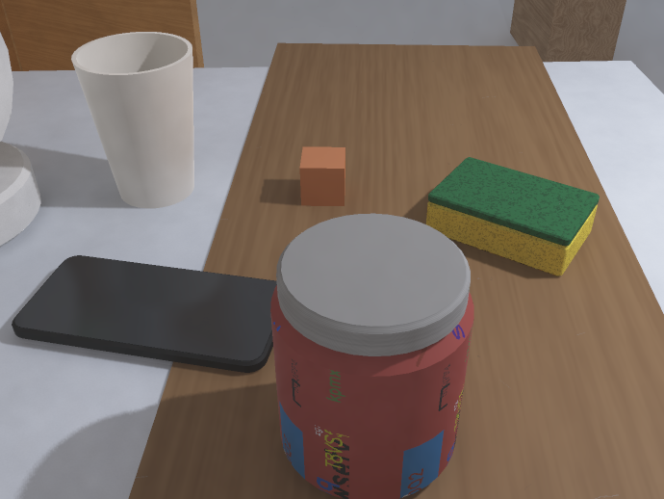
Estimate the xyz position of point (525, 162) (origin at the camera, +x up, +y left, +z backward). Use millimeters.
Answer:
(69, -153, -559)

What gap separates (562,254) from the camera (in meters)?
0.430

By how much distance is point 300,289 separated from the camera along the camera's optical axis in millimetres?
271

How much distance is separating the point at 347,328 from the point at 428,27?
2.650 m

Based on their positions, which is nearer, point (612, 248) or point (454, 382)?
point (454, 382)

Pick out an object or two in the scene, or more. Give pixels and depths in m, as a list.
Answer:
- cup (142,113): 0.461 m
- jar (370,354): 0.259 m
- sponge (513,214): 0.445 m
- phone (153,313): 0.405 m

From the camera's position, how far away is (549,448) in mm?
336

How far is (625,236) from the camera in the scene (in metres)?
0.476

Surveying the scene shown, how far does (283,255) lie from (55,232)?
264mm

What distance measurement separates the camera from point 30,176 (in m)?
0.493

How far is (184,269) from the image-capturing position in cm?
43.8

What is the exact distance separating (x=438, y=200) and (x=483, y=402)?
150 mm

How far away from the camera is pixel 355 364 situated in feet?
0.861

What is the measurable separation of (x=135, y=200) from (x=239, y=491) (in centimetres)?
25.9

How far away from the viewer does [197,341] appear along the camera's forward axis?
1.267 ft

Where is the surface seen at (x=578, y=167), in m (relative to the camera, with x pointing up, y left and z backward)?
(0.064, -0.192, -0.552)

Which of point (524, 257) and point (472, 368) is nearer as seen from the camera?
point (472, 368)

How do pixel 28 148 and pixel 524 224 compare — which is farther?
pixel 28 148
